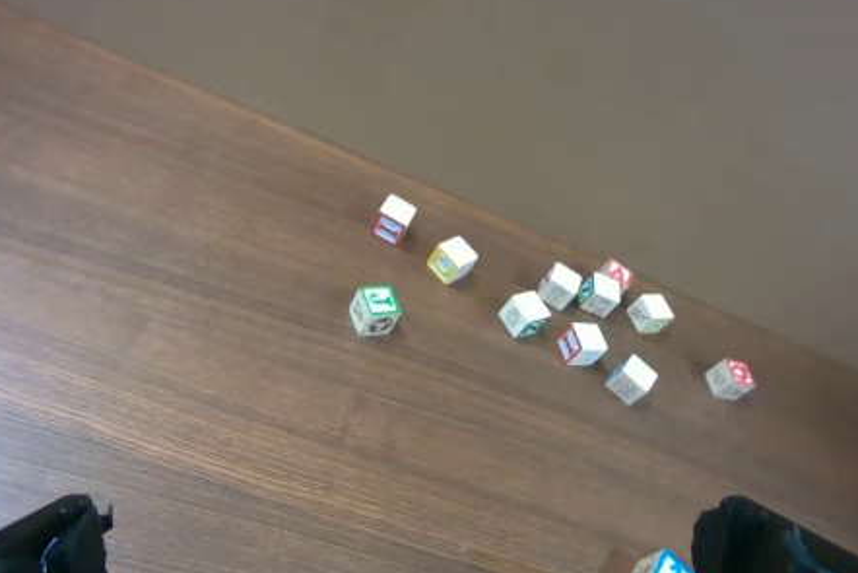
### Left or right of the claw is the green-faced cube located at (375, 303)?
It's left for the green-faced cube located at (375, 303).

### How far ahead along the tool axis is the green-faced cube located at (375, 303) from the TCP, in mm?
Estimated 387 mm.

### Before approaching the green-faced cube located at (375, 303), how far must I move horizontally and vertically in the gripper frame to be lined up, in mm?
Move 30 mm left and 150 mm down.

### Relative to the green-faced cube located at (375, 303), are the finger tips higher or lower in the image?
The finger tips are lower in the image.

